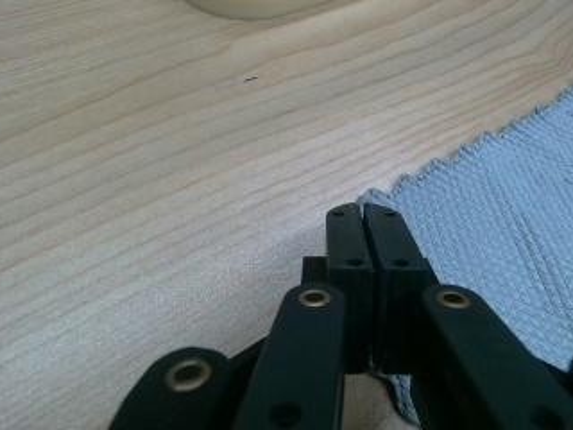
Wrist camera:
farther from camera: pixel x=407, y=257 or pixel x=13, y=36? Pixel x=13, y=36.
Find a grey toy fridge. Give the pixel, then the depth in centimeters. Not found.
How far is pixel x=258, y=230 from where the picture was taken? About 11.8 cm.
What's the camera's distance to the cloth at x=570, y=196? About 13.0 cm.
